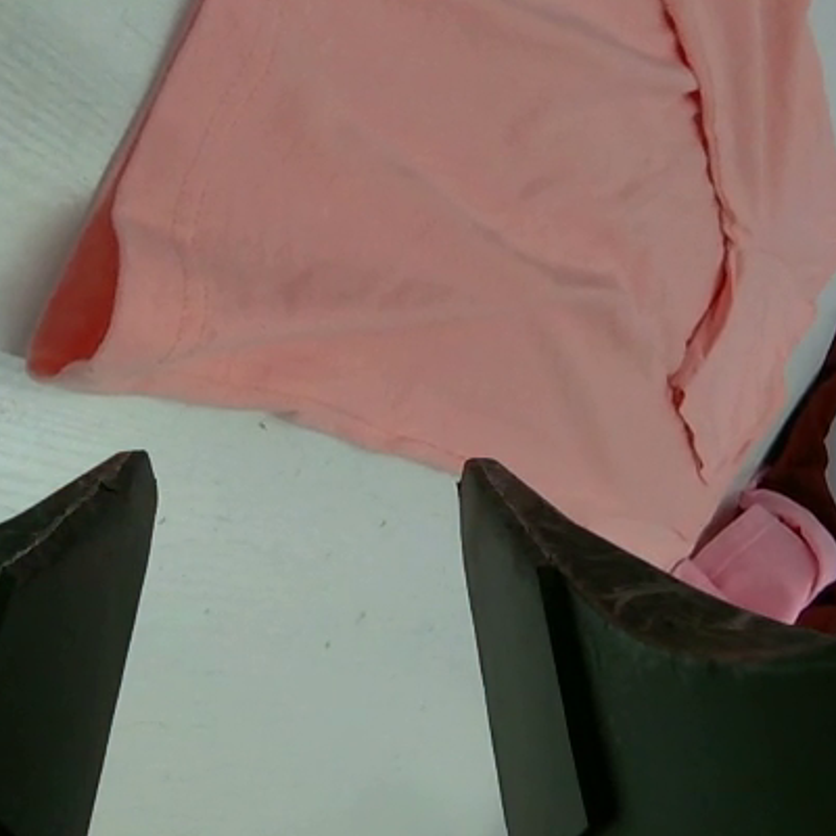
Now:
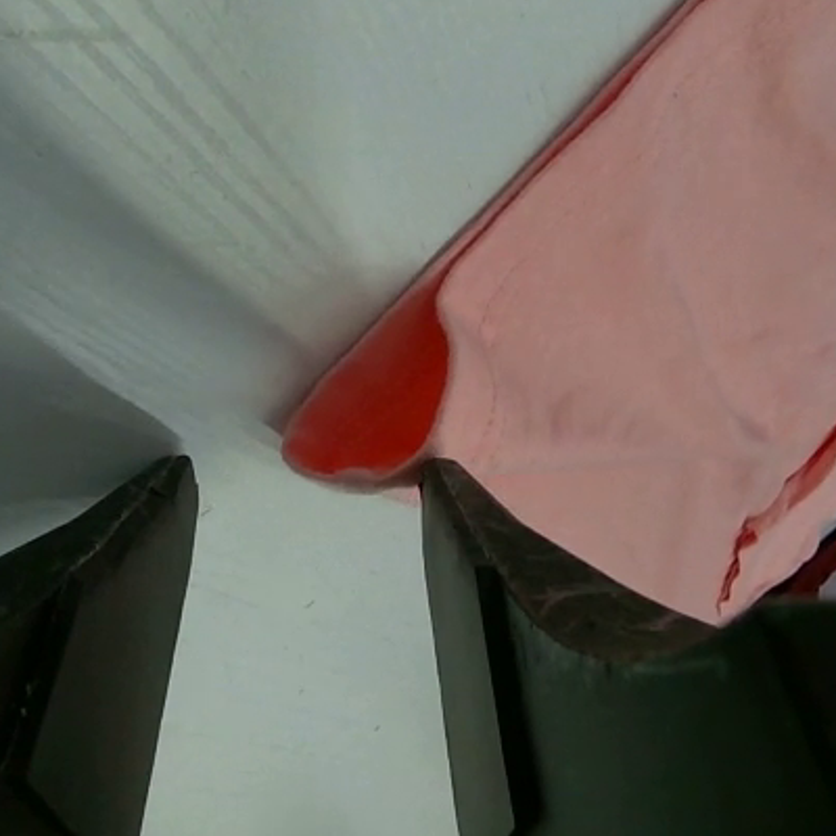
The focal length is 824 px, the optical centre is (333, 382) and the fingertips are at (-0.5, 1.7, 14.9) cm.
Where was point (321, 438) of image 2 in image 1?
[54, 349]
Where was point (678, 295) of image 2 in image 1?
[400, 167]
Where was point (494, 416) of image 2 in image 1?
[189, 293]
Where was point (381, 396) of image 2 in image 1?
[94, 300]
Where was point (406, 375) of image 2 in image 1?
[108, 279]
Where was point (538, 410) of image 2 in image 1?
[264, 288]
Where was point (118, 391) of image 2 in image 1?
out of view
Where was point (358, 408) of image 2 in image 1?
[82, 318]
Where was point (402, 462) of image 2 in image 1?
[101, 346]
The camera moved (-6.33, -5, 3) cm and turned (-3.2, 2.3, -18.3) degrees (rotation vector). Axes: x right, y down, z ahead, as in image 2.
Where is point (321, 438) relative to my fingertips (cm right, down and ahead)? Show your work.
Same point in image 1: (54, 349)
Lens distortion: small
Without the rotation = (54, 349) rotated by (3.2, -2.3, 18.3) degrees = (48, 209)
Parallax in x = 48 − 321 = -273 px
Pixels from centre = 48 − 333 = -285 px
Depth = (focal length × move right − pixels from centre × move ahead) ÷ parallax = (824 × (-6.33) − (-285) × 3) ÷ (-273) = (-5215.92 − (-855)) ÷ (-273) = -4360.92 ÷ (-273) = 16.0 cm
Right of the camera = (x − centre x) × depth ÷ focal length = (321 − 333) × 16.0 ÷ 824 = -0.2 cm
Down from the camera = (y − centre y) × depth ÷ focal length = (438 − 382) × 16.0 ÷ 824 = 1.1 cm
Offset = (right, down, depth) − fingertips = (-0.2, 1.1, 16.0) − (-0.5, 1.7, 14.9) = (0.3, -0.6, 1.1) cm
Between the fingers? maybe
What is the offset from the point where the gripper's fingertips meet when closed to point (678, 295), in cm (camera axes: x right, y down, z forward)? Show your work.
Same point in image 1: (400, 167)
Lens distortion: small
Without the rotation = (400, 167) rotated by (3.2, -2.3, 18.3) degrees = (440, 146)
Parallax in x = 440 − 678 = -238 px
Pixels from centre = 440 − 333 = 107 px
Depth = (focal length × move right − pixels from centre × move ahead) ÷ parallax = (824 × (-6.33) − 107 × 3) ÷ (-238) = (-5215.92 − 321) ÷ (-238) = -5536.92 ÷ (-238) = 23.3 cm
Right of the camera = (x − centre x) × depth ÷ focal length = (678 − 333) × 23.3 ÷ 824 = 9.8 cm
Down from the camera = (y − centre y) × depth ÷ focal length = (295 − 382) × 23.3 ÷ 824 = -2.5 cm
Offset = (right, down, depth) − fingertips = (9.8, -2.5, 23.3) − (-0.5, 1.7, 14.9) = (10.3, -4.2, 8.4) cm
Between the fingers? no
